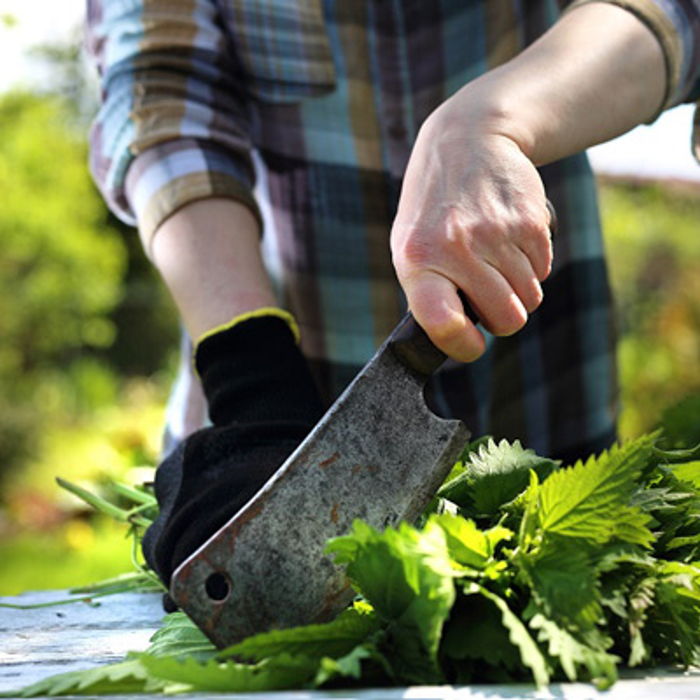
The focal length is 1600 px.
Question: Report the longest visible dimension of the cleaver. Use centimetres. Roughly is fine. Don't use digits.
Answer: Twenty-nine centimetres.

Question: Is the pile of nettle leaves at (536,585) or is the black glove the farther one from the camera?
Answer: The black glove.

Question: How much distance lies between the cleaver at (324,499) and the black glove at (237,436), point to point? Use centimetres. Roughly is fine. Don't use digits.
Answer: Thirteen centimetres.

